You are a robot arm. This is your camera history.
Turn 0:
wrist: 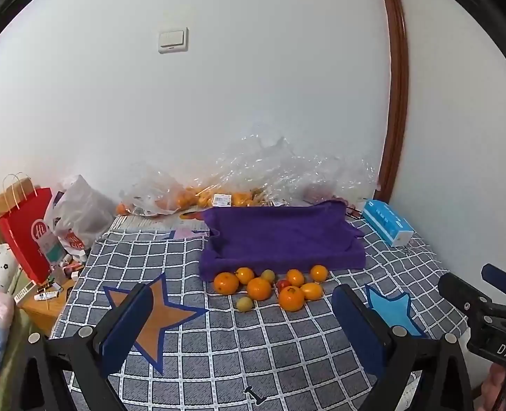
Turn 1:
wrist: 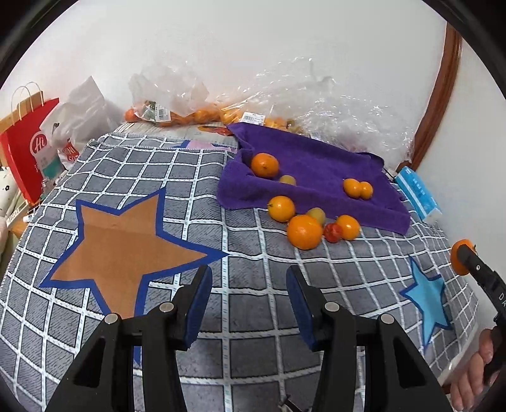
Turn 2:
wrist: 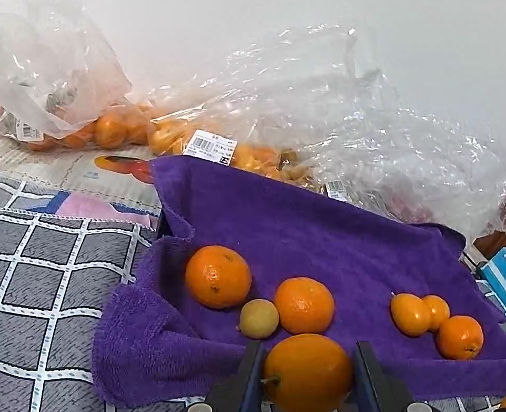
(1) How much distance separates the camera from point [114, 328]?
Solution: around 4.8 inches
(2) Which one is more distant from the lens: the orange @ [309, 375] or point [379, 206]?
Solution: point [379, 206]
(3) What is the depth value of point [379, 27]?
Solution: around 15.6 inches
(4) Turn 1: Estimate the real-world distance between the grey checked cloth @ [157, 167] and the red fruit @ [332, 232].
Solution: around 10.2 inches
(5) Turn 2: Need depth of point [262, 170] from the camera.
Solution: around 14.2 inches
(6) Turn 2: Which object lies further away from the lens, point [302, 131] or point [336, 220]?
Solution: point [302, 131]
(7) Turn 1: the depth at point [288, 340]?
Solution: around 5.3 inches
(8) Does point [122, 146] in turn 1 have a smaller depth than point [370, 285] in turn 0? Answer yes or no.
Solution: yes
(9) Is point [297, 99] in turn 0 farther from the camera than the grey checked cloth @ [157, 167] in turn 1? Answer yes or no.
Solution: yes
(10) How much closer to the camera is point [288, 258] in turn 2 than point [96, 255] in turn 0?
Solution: 4.3 inches
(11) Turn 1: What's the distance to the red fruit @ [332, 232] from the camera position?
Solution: around 8.8 inches
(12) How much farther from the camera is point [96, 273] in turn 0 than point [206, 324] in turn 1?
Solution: 7.8 inches
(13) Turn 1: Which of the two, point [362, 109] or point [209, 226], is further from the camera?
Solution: point [362, 109]
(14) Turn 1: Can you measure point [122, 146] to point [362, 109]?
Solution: around 19.9 inches
